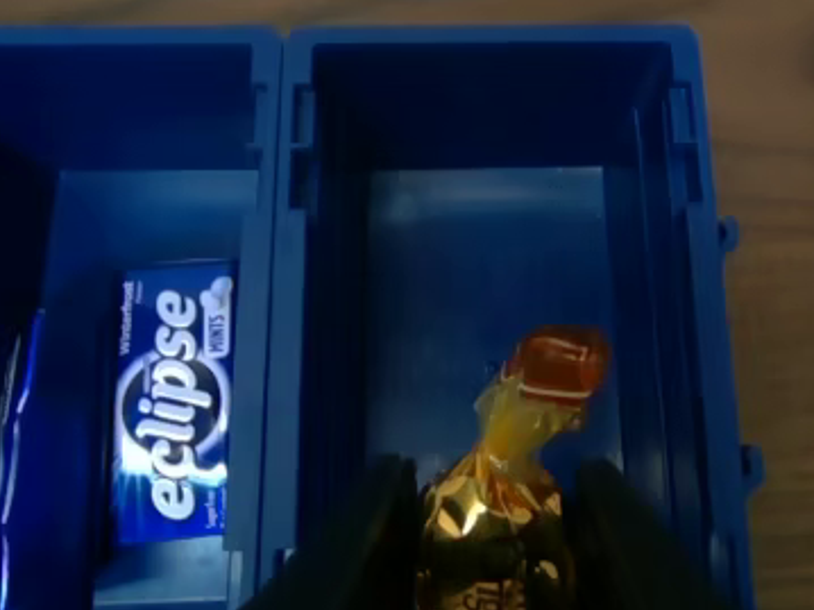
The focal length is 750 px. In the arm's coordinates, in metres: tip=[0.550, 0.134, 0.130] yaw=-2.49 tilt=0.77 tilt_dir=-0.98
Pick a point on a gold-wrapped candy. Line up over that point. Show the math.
Gold-wrapped candy: at (513, 463)
Spot straight below the gripper: (505, 459)
Offset right in the image: about 0.000 m
Offset up in the image: about 0.000 m
Image right, in the arm's axes = (cos(yaw), sin(yaw)) = (cos(-2.49), sin(-2.49)) = (-0.795, -0.606)
Image up, in the arm's axes = (-sin(yaw), cos(yaw)) = (0.606, -0.795)
Move = offset right * image right + offset up * image up = 0.000 * (-0.795, -0.606) + 0.000 * (0.606, -0.795) = (0.000, 0.000) m
Target = tip + move = (0.550, 0.134) + (0.000, 0.000) = (0.550, 0.134) m
Length of the move = sqrt(0.000^2 + 0.000^2) = 0.000 m
Lined up to begin with (within 0.02 m)? 0.000 < 0.02, so yes
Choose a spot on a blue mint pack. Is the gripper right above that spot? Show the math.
Blue mint pack: at (162, 411)
Spot straight below the gripper: (505, 459)
Offset right in the image: about -0.087 m
Offset up in the image: about 0.008 m
Image right, in the arm's axes = (cos(yaw), sin(yaw)) = (cos(-2.49), sin(-2.49)) = (-0.795, -0.606)
Image up, in the arm's axes = (-sin(yaw), cos(yaw)) = (0.606, -0.795)
Move = offset right * image right + offset up * image up = -0.087 * (-0.795, -0.606) + 0.008 * (0.606, -0.795) = (0.074, 0.046) m
Target = tip + move = (0.550, 0.134) + (0.074, 0.046) = (0.624, 0.180) m
Length of the move = sqrt(0.074^2 + 0.046^2) = 0.087 m
Lined up (within 0.02 m)? 0.087 >= 0.02, so no
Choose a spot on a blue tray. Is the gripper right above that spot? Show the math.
Blue tray: at (488, 46)
Spot straight below the gripper: (505, 459)
Offset right in the image: about -0.003 m
Offset up in the image: about 0.094 m
Image right, in the arm's axes = (cos(yaw), sin(yaw)) = (cos(-2.49), sin(-2.49)) = (-0.795, -0.606)
Image up, in the arm's axes = (-sin(yaw), cos(yaw)) = (0.606, -0.795)
Move = offset right * image right + offset up * image up = -0.003 * (-0.795, -0.606) + 0.094 * (0.606, -0.795) = (0.059, -0.073) m
Target = tip + move = (0.550, 0.134) + (0.059, -0.073) = (0.609, 0.061) m
Length of the move = sqrt(0.059^2 + (-0.073)^2) = 0.094 m
Lined up (within 0.02 m)? 0.094 >= 0.02, so no
